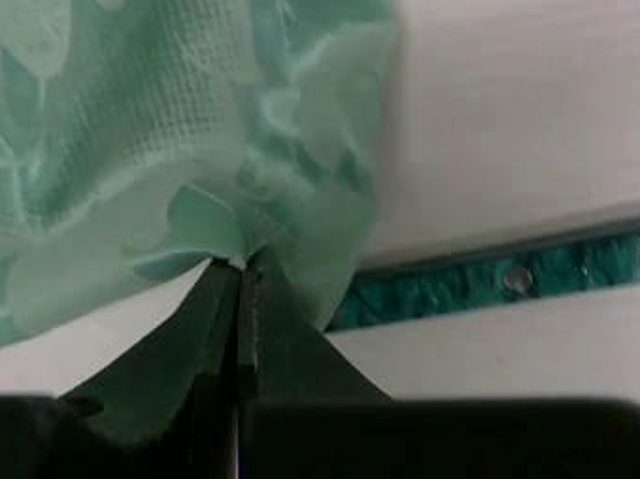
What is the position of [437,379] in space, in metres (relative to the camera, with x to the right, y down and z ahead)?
(0.029, 0.035, 0.191)

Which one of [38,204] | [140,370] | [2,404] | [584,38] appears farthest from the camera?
[38,204]

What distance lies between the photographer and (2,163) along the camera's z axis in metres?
0.179

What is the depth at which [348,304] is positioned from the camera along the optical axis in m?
0.183

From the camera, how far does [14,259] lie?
0.619 ft

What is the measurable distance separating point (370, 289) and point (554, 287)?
0.135 feet

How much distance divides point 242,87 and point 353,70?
24mm

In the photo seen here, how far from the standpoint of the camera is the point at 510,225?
0.170 meters

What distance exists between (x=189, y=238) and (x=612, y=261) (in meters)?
0.093

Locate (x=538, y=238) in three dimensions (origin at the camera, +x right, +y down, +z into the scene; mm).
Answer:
(48, -1, 170)

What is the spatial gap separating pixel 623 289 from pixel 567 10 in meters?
0.063

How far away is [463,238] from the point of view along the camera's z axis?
6.85 inches

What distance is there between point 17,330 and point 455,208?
4.82 inches

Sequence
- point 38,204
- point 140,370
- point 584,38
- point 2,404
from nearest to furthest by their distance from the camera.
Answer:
1. point 2,404
2. point 140,370
3. point 584,38
4. point 38,204

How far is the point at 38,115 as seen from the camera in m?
0.171

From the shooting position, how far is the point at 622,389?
0.181m

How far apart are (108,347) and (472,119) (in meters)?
0.115

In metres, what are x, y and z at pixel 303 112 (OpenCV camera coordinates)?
(-0.004, -0.027, 0.156)

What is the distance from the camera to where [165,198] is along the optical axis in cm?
16.8

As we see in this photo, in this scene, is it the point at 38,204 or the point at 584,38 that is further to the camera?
the point at 38,204

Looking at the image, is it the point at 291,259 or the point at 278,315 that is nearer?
the point at 278,315

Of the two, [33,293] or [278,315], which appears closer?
[278,315]

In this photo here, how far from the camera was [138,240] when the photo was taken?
17.5cm
